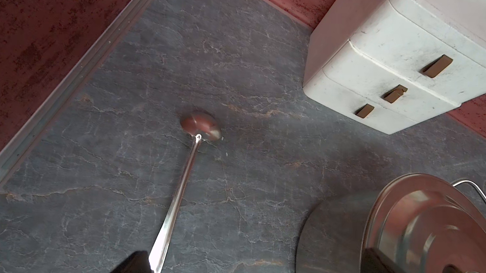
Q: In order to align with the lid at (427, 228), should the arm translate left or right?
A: Right
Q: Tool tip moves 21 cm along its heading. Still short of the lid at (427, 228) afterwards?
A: No
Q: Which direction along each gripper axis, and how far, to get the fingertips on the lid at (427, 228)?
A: 20.6 cm right, 12.6 cm down, 12.7 cm forward
